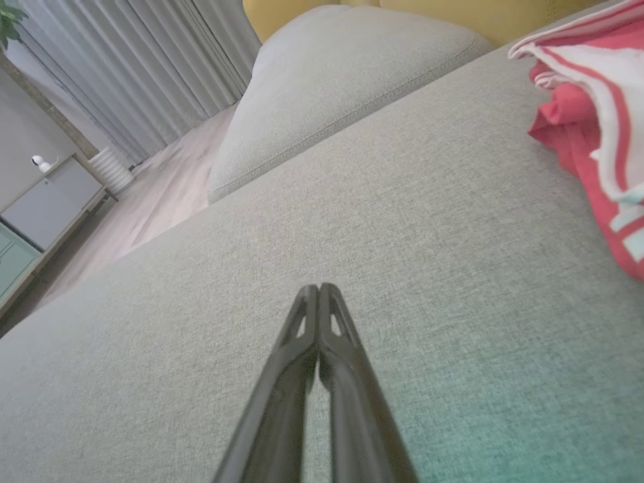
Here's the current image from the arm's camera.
Please estimate how far the surface at (606, 32) lies from the surface at (563, 361). [centimeters] Roughly is fine. Just the number.
17
Hey, which is nearer the camera, the surface at (58, 437) or the surface at (17, 235)?
surface at (58, 437)
Give the depth of the surface at (563, 361) relative to the camera. [centimeters] Roughly is fine. Just the number.
11
Is the surface at (606, 32) less than 30cm from the camera?
yes
Judging from the image, how far is the surface at (45, 134) from the surface at (129, 201), in centimeters? Roughly is fine. Just the number.
104
Checking: how far is the surface at (129, 201) from my camera right now, in centimeters? Roughly is fine. Just the number.
255
Is the surface at (180, 140) nearer the camera than the surface at (45, 134), or is it the reverse?
surface at (45, 134)
Next, the distance between the surface at (17, 235) and the surface at (58, 437). [centimeters] Roughly is fine. Just the number.
240
